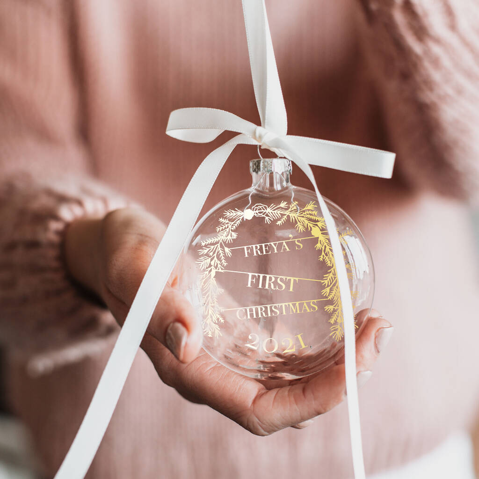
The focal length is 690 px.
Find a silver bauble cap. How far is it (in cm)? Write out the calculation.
Location: (271, 165)
Edge pixels: (250, 165), (291, 165)
Size in the image = 291 - 250 = 41 px
Actual size ~ 1.8 cm
Depth = focal length * actual size / size in the image = 690 * 1.8 / 41 = 30.3 cm
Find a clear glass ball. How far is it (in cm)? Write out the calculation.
Location: (274, 277)
Edge pixels: (264, 160), (281, 377)
Size in the image = sqrt((281 - 264)**2 + (377 - 160)**2) = 218 px
Actual size ~ 9.0 cm
Depth = focal length * actual size / size in the image = 690 * 9.0 / 218 = 28.5 cm
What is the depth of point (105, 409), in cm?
29.0
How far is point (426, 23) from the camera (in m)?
0.385
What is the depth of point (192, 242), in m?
0.298
